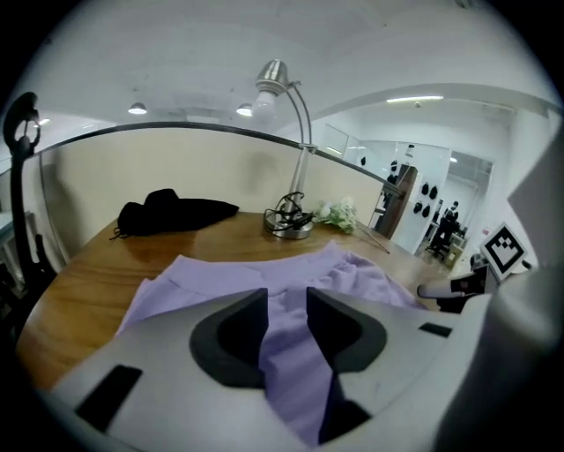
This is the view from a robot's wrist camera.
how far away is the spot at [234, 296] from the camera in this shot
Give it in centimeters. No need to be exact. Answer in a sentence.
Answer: The distance from the camera to the spot at [234, 296] is 9 cm.
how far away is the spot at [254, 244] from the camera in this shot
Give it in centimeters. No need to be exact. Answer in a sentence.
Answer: The distance from the camera to the spot at [254, 244] is 30 cm.
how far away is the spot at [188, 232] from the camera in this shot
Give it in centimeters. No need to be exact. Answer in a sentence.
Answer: The distance from the camera to the spot at [188, 232] is 28 cm.
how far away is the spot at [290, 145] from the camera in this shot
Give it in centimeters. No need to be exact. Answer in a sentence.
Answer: The distance from the camera to the spot at [290, 145] is 43 cm.
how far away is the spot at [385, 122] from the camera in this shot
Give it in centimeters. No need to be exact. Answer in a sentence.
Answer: The distance from the camera to the spot at [385, 122] is 236 cm.
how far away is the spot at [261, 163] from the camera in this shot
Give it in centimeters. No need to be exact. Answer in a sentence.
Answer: The distance from the camera to the spot at [261, 163] is 41 cm.
